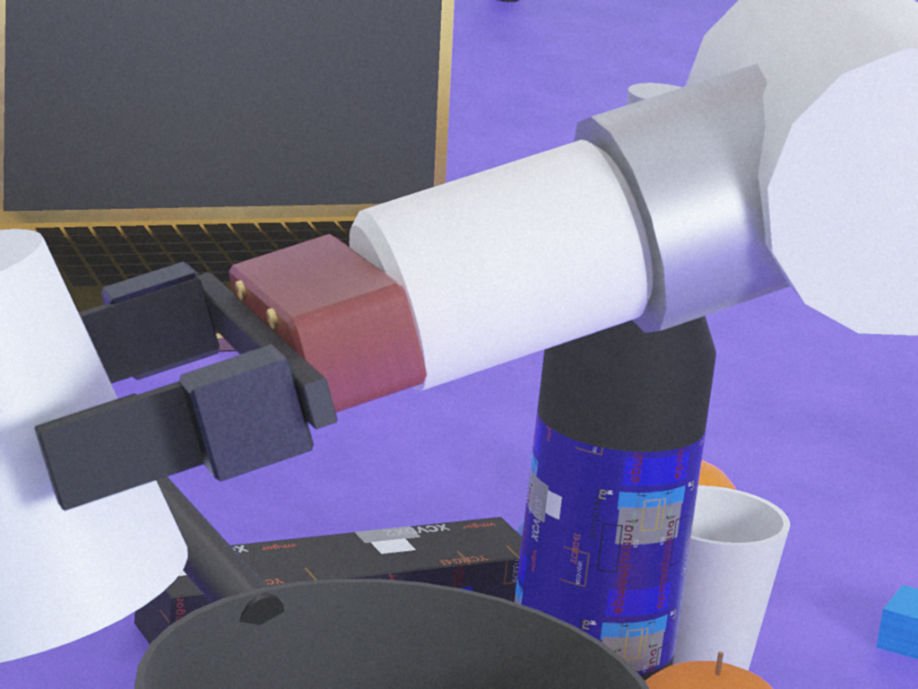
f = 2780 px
(1) Say how far the surface at (395, 588) is from the laptop seen at (212, 126).
A. 0.51 metres
B. 0.77 metres
Solution: B
(2) Say how far the surface at (610, 640) is from the surface at (523, 95).
A. 1.10 metres
B. 1.60 metres
C. 0.76 metres
Solution: A
(3) Say how far the surface at (567, 336) is from the surface at (108, 31).
A. 2.24 metres
B. 1.17 metres
Solution: B
(4) Say how far the surface at (53, 243) is from the surface at (35, 463).
A. 1.17 metres
B. 1.89 metres
Solution: A
